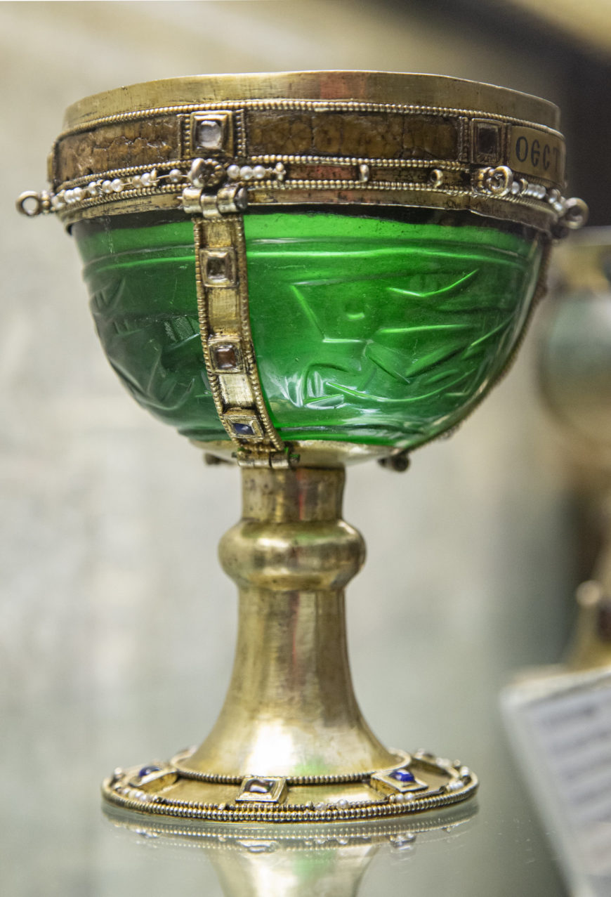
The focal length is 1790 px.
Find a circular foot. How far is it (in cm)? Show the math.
Position in the image: (291, 792)
Opposite edges: (105, 795), (477, 787)
Apparent size = √((477 − 105)² + (795 − 787)²) = 372 px
Actual size ≈ 10.1 cm
Depth = focal length × actual size ÷ apparent size = 1790 × 10.1 ÷ 372 = 48.6 cm
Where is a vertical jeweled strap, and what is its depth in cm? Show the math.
Position in the image: (232, 336)
Opposite edges: (210, 218), (253, 462)
Apparent size = √((253 − 210)² + (462 − 218)²) = 248 px
Actual size ≈ 6.3 cm
Depth = focal length × actual size ÷ apparent size = 1790 × 6.3 ÷ 248 = 45.5 cm
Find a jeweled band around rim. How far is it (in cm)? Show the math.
Position in the image: (311, 148)
Opposite edges: (55, 148), (562, 148)
Apparent size = 562 − 55 = 507 px
Actual size ≈ 12.7 cm
Depth = focal length × actual size ÷ apparent size = 1790 × 12.7 ÷ 507 = 44.8 cm
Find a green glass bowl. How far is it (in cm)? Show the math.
Position in the image: (323, 316)
Opposite edges: (93, 312), (524, 319)
Apparent size = √((524 − 93)² + (319 − 312)²) = 431 px
Actual size ≈ 11.3 cm
Depth = focal length × actual size ÷ apparent size = 1790 × 11.3 ÷ 431 = 46.9 cm
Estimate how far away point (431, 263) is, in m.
0.463
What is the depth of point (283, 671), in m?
0.499
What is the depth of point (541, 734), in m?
0.630
